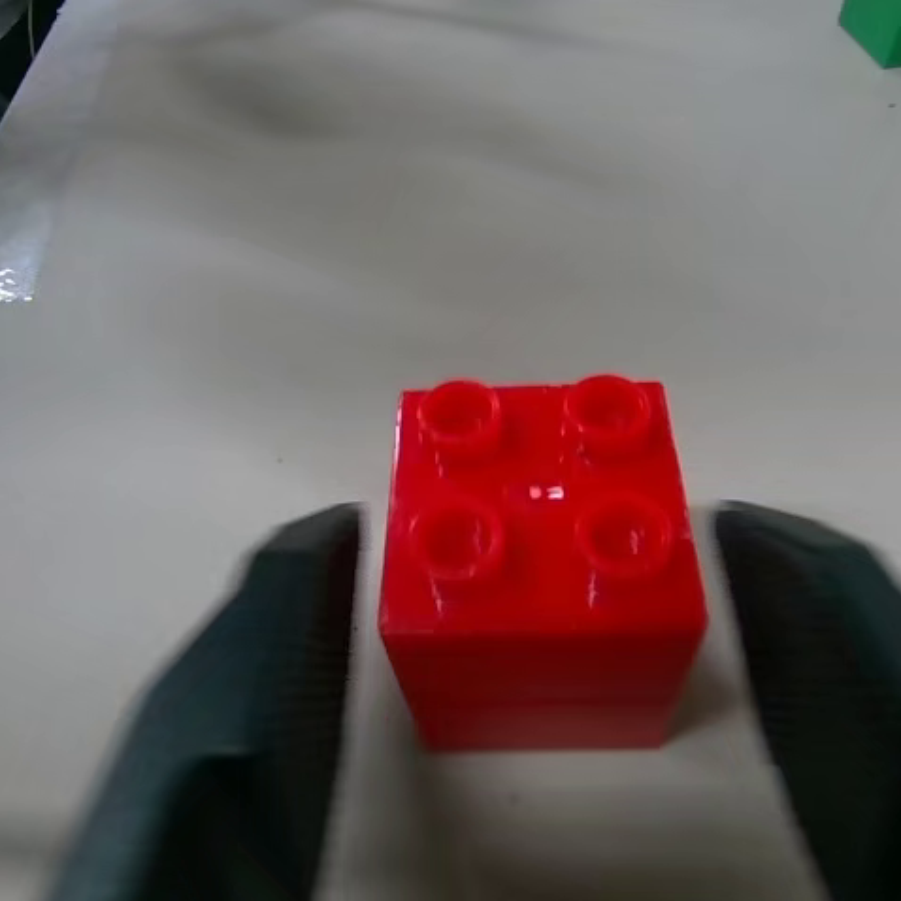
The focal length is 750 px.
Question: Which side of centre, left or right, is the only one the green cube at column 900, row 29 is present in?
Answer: Right.

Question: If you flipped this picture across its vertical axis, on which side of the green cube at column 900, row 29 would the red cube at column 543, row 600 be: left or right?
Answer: Right.

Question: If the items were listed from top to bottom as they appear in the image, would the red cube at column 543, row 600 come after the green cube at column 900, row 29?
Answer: Yes.

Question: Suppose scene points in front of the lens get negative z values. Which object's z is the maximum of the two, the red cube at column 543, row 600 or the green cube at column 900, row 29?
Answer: The red cube.

